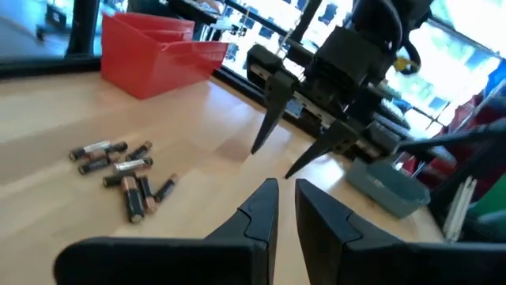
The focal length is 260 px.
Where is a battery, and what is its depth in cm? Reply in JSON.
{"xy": [77, 153], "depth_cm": 26.3}
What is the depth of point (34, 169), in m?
0.235
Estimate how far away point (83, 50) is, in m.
1.892
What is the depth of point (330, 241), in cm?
6.2
